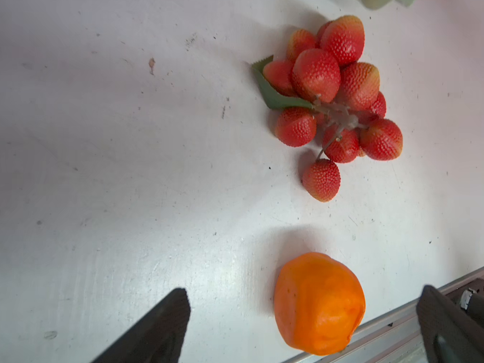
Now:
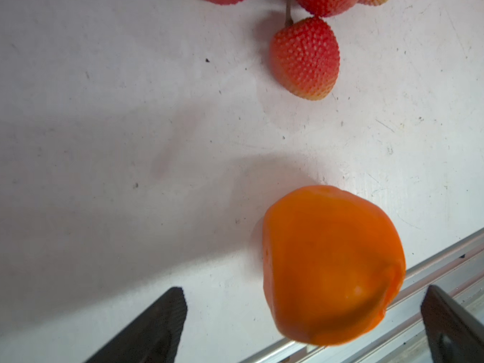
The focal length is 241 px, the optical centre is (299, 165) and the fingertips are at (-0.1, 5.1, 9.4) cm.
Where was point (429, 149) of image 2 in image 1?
[375, 241]
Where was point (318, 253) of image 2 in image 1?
[323, 291]
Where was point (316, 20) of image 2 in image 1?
[331, 162]
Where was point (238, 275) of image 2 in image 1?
[253, 308]
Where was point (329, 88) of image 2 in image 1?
[331, 197]
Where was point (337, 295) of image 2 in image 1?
[331, 318]
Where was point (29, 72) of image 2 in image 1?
[185, 160]
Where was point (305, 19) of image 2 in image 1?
[326, 159]
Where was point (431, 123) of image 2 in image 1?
[378, 224]
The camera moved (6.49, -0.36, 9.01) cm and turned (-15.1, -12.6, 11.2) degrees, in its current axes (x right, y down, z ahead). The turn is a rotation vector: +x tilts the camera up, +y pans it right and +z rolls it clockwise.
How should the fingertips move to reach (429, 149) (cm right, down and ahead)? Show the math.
Same point in image 1: (375, 241)
Lens distortion: small
With the camera's turn undone = (375, 241) rotated by (15.1, 12.6, -11.2) degrees = (442, 157)
Parallax in x = 442 - 429 = 13 px
Pixels from centre = 442 - 299 = 143 px
Depth = (focal length · move right - pixels from centre · move ahead) / parallax = (241 · 6.49 - 143 · 9.01) / 13 = (1564.09 - 1288.43) / 13 = 275.66 / 13 = 21.2 cm
Right of the camera = (x - centre x) · depth / focal length = (429 - 299) · 21.2 / 241 = 11.4 cm
Down from the camera = (y - centre y) · depth / focal length = (149 - 165) · 21.2 / 241 = -1.4 cm
From the fingertips = (right, down, depth) - fingertips = (11.4, -1.4, 21.2) - (-0.1, 5.1, 9.4) = (11.5, -6.5, 11.8) cm
Would closing now pinch that exact spot? no
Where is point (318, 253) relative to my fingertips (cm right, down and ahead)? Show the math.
Same point in image 1: (323, 291)
Lens distortion: small
With the camera's turn undone = (323, 291) rotated by (15.1, 12.6, -11.2) degrees = (391, 212)
Parallax in x = 391 - 318 = 73 px
Pixels from centre = 391 - 299 = 92 px
Depth = (focal length · move right - pixels from centre · move ahead) / parallax = (241 · 6.49 - 92 · 9.01) / 73 = (1564.09 - 828.92) / 73 = 735.17 / 73 = 10.1 cm
Right of the camera ≈ 0.8 cm
Down from the camera ≈ 3.4 cm
From the fingertips = (right, down, depth) - fingertips = (0.8, 3.4, 10.1) - (-0.1, 5.1, 9.4) = (0.9, -1.7, 0.7) cm
Would closing now pinch that exact spot? maybe
